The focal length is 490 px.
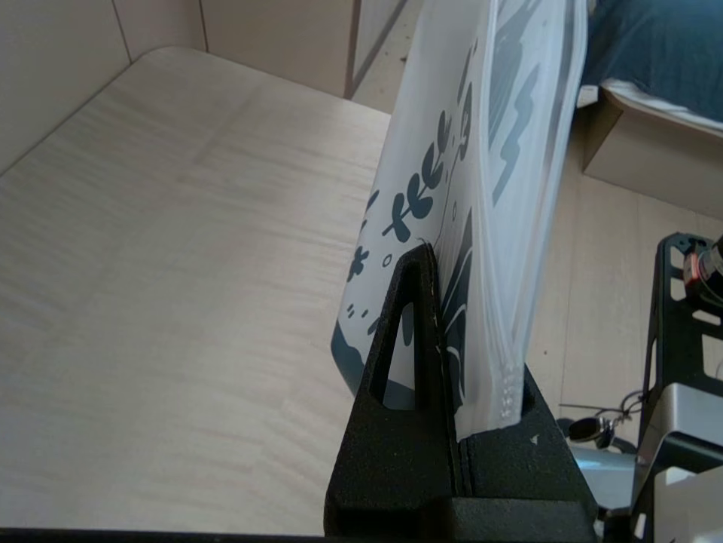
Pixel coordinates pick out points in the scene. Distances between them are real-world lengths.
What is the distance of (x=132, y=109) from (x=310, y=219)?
16.8 centimetres

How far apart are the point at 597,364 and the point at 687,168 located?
0.684 metres

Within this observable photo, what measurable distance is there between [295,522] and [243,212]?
0.655ft

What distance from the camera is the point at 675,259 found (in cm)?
58.4

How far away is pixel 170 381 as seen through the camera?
27.2 cm

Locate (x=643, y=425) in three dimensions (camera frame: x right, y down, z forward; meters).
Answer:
(0.287, 0.157, 0.479)

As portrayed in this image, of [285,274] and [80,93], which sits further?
[80,93]

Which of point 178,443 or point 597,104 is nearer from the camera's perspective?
point 178,443

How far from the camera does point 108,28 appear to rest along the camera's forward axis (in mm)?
386

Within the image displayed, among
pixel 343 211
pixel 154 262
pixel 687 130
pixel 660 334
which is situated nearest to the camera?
pixel 154 262

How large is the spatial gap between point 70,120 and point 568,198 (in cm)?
145.2

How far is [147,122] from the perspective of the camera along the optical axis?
1.253 ft

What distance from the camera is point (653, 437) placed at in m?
0.450

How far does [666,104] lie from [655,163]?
0.889 ft

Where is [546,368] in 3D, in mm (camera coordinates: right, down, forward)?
(460, 241, 1190)

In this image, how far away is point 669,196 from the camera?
153.3 cm

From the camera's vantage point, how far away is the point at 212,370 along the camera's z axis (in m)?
0.278

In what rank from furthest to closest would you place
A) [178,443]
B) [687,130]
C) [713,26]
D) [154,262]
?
[687,130] > [713,26] > [154,262] > [178,443]

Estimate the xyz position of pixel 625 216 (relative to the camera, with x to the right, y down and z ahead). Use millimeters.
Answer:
(856, -179, 1544)

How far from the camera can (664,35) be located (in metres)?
1.057

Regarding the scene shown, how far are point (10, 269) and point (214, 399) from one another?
0.148 metres

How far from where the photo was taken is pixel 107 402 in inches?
10.31

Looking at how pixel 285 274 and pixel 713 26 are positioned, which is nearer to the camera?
pixel 285 274
